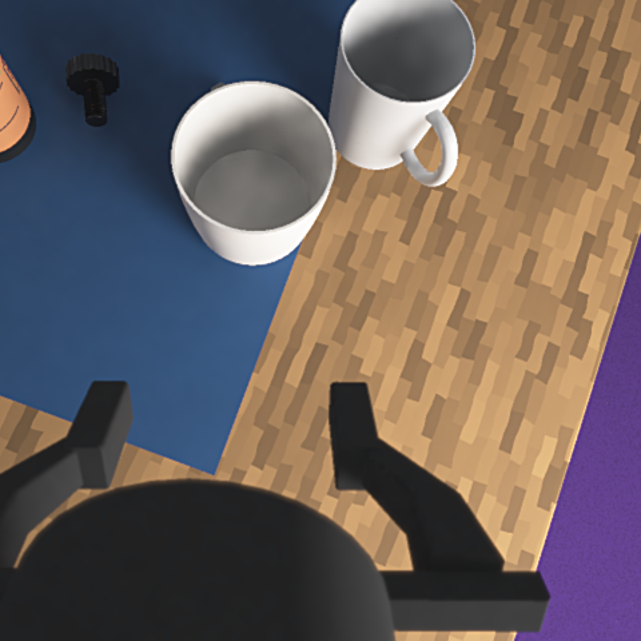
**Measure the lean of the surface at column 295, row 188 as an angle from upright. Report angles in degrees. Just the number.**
90

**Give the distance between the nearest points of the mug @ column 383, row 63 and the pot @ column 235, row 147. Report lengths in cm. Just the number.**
2.6

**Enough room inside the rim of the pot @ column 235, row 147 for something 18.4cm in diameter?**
nope

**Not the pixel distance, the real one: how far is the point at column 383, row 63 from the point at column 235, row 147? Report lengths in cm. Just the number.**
12.9

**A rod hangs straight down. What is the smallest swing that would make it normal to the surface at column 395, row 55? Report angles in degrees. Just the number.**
87

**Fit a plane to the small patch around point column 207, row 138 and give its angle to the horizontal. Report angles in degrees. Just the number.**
85

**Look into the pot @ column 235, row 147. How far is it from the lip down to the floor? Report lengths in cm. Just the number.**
7.9

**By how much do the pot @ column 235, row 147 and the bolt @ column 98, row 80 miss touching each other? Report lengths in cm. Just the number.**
7.5

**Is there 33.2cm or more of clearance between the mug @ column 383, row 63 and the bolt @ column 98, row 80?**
nope

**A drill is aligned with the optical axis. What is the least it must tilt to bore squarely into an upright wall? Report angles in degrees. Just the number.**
77

